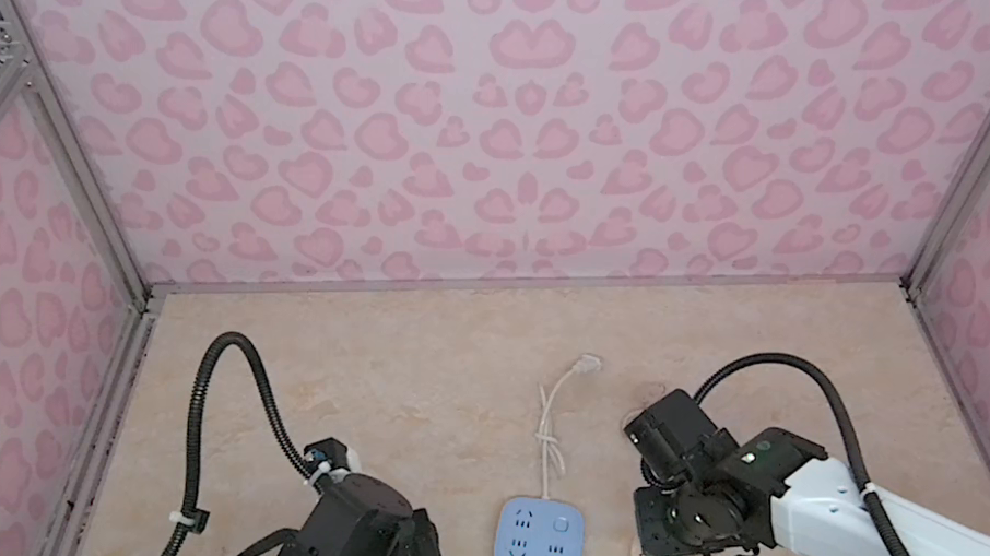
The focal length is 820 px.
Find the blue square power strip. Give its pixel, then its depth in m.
(542, 541), 0.935 m
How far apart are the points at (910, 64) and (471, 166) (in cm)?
55.9
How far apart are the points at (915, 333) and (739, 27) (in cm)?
53.9
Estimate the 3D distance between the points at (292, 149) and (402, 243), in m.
0.209
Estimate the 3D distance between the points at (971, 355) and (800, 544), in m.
0.765
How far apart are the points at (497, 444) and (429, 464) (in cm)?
9.1
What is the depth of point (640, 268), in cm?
125.7
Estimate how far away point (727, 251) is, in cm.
123.0
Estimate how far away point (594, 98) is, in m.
1.040
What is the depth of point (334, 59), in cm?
99.2
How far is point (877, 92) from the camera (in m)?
1.026
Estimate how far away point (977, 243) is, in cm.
113.0
